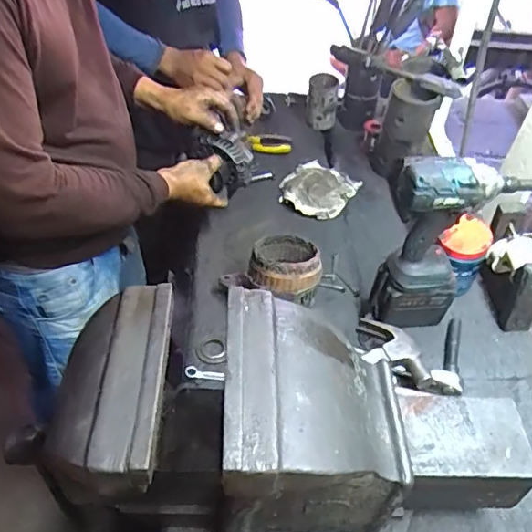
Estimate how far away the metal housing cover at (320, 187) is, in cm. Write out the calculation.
Edges: (284, 178), (345, 207)
Real span ≈ 14.1 cm
Span in the image = √((345 - 284)² + (207 - 178)²) = 68 px
Focal length ≈ 530 px
Distance from the camera = focal length · real span / span in the image = 530 · 14.1 / 68 = 109.9 cm
